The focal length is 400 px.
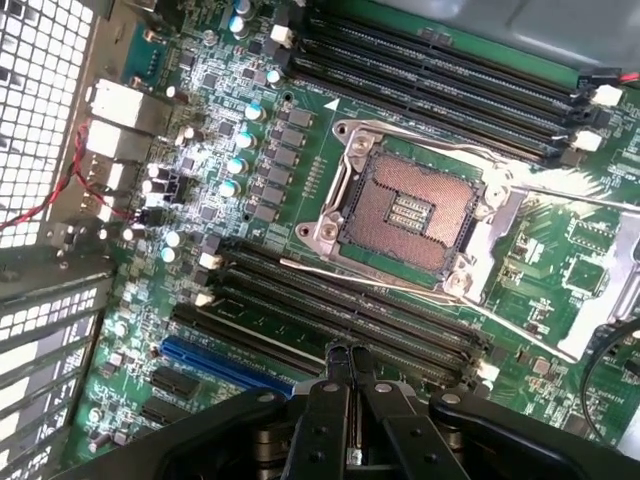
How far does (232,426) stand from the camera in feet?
0.29

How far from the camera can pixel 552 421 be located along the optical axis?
20.2 centimetres

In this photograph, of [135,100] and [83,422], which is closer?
[135,100]

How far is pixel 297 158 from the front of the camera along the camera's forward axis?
20.4 centimetres

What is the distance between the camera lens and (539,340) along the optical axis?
0.19 meters

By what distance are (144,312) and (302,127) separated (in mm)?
139

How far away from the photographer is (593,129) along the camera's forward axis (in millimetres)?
173

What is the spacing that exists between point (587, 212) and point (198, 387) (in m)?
0.23

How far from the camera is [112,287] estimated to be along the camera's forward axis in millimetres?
229

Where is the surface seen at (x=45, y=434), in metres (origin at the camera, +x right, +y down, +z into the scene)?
(-0.155, 0.108, 0.221)

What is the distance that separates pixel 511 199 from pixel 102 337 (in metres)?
0.24

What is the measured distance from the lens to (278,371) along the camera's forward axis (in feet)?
0.72

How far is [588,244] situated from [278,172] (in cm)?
15.7

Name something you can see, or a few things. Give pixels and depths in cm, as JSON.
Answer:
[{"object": "open processor socket", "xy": [410, 205], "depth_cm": 20.0}]

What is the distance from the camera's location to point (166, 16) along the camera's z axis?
7.60 inches

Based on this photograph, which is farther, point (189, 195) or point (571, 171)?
point (189, 195)

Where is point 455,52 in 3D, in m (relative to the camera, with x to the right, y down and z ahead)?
(0.065, -0.092, 0.188)
